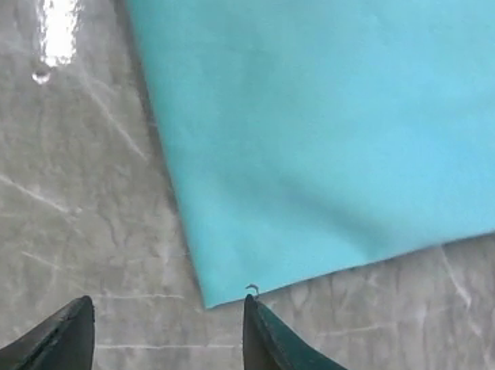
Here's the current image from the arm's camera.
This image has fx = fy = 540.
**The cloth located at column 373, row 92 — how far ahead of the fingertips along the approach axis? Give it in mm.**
86 millimetres

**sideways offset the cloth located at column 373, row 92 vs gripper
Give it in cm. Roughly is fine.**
right by 7 centimetres

